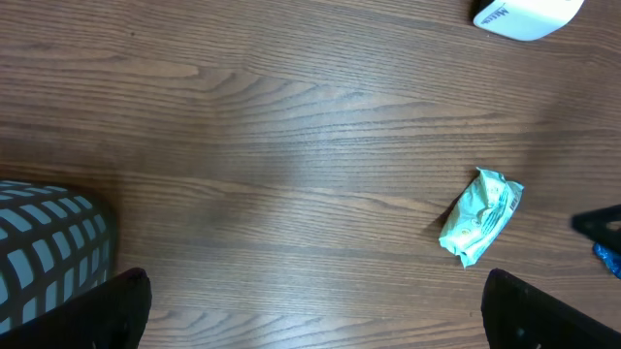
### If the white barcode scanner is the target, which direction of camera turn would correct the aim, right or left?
Right.

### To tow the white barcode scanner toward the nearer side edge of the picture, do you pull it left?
No.

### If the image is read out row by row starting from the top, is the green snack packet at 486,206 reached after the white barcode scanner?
Yes.

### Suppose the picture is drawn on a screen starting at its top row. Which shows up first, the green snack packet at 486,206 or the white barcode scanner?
The white barcode scanner.

